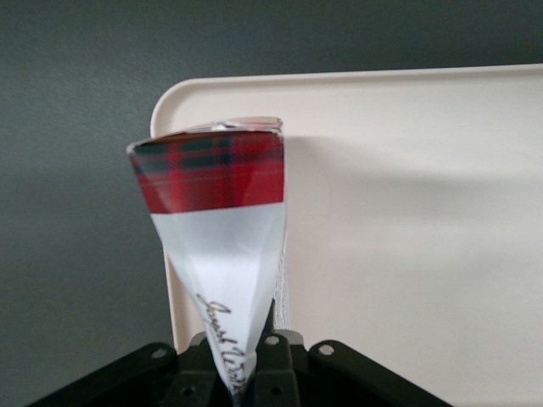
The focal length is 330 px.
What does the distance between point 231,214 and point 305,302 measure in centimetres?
17.6

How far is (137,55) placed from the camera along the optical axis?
228mm

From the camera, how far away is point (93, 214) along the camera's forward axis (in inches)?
9.80

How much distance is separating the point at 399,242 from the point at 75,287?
10.01 inches

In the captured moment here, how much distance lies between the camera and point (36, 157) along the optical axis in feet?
0.79

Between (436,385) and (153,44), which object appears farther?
(436,385)

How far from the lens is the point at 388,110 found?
8.96 inches

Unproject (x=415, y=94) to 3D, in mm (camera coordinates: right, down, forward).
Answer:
(97, -78, 225)

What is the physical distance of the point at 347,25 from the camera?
0.726 ft

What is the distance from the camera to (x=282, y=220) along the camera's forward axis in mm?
108

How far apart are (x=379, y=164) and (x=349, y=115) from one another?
0.133ft

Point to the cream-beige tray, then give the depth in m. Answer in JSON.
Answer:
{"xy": [406, 255], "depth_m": 0.246}

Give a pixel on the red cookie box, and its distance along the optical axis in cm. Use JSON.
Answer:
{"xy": [212, 174], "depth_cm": 9.7}

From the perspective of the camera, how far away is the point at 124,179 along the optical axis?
0.24 meters

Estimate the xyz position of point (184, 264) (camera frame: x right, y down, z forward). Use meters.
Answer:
(-0.027, 0.017, 0.101)

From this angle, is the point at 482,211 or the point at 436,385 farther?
the point at 436,385

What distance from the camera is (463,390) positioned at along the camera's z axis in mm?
266

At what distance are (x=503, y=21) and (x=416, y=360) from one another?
0.833 ft
